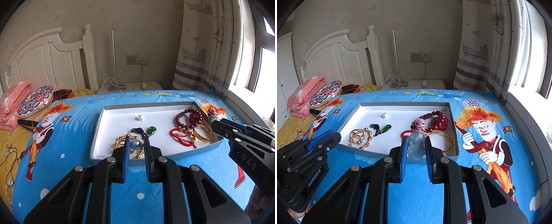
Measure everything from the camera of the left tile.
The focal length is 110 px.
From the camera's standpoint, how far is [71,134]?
0.815 feet

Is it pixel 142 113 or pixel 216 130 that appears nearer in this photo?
pixel 216 130

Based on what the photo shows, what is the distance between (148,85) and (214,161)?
776 mm

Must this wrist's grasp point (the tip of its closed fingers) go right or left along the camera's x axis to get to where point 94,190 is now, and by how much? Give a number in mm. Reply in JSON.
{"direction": "left", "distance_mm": 23}

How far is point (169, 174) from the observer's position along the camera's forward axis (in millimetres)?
57

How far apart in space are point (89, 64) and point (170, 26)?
759 millimetres

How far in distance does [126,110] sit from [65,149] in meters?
0.20

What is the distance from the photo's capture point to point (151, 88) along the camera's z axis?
811mm

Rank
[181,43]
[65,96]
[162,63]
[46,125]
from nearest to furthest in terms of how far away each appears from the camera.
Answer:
[46,125]
[181,43]
[65,96]
[162,63]

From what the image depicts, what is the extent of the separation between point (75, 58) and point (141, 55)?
0.56 meters

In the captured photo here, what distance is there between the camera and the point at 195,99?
1.264ft

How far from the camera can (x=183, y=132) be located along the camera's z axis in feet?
0.82

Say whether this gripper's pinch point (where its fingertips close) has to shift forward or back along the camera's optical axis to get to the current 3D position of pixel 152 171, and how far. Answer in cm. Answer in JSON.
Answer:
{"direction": "back", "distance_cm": 6.4}

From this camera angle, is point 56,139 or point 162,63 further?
point 162,63

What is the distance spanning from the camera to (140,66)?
2.792 ft

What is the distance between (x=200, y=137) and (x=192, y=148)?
0.03 m

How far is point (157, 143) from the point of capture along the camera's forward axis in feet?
0.75

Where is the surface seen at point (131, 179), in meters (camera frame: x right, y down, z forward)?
(-0.010, 0.120, 0.166)

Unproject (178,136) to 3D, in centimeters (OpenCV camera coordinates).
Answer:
(10.1, 5.6, 23.9)

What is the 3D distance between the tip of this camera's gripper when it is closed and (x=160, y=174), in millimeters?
69

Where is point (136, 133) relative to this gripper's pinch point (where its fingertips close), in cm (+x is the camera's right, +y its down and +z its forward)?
(0.0, 1.4, 12.2)

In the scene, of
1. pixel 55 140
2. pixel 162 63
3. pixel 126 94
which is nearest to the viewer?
pixel 55 140

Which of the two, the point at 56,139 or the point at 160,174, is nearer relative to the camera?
the point at 160,174

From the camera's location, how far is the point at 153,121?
0.29m

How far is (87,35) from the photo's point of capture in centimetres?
58.0

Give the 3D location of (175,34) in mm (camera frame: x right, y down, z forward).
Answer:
(333, -685, 685)

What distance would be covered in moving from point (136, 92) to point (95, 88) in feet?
1.89
